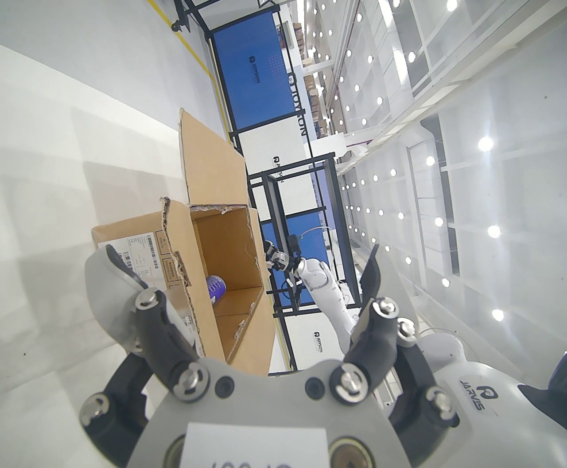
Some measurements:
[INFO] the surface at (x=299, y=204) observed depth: 10 feet.
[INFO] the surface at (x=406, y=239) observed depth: 18 feet.
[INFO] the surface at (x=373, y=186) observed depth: 20 feet.
